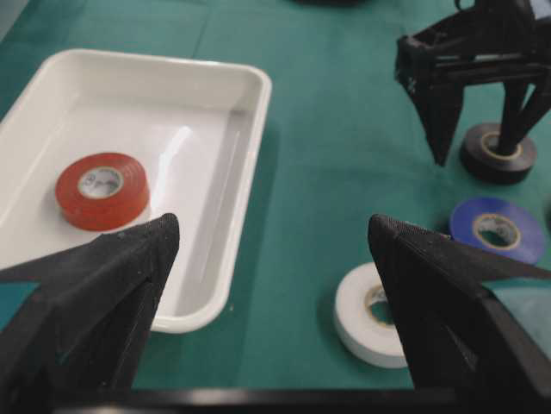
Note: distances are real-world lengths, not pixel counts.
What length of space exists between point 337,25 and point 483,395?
0.630 m

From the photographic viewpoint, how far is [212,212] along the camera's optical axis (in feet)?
1.525

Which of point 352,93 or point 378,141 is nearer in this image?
point 378,141

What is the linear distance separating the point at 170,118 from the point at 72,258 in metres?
0.440

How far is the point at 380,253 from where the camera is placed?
0.153 metres

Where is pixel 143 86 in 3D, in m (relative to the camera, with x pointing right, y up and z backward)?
(-0.125, 0.118, -0.554)

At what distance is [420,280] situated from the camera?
0.396 ft

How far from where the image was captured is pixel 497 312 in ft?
0.295

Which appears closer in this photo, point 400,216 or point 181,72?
point 400,216

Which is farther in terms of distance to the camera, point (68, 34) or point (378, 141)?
point (68, 34)

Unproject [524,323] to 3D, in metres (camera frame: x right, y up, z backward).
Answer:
(0.042, -0.020, -0.089)

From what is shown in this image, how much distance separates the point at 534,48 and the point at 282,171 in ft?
0.736

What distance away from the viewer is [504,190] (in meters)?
0.492

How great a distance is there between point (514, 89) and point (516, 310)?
0.401 m

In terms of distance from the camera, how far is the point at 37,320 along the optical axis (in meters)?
0.091

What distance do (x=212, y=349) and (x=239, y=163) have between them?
168mm

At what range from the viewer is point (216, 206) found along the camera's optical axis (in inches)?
18.48

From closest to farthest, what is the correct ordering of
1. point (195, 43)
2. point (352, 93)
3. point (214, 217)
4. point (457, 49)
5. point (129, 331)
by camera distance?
point (129, 331)
point (457, 49)
point (214, 217)
point (352, 93)
point (195, 43)

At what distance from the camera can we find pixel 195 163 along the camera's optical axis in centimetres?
50.3

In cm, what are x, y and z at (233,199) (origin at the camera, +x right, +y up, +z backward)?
(-2.6, 0.3, -44.0)

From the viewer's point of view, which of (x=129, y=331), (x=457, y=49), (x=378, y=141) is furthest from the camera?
(x=378, y=141)

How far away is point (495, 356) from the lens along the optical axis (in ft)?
0.291

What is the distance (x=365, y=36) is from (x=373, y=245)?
544 mm
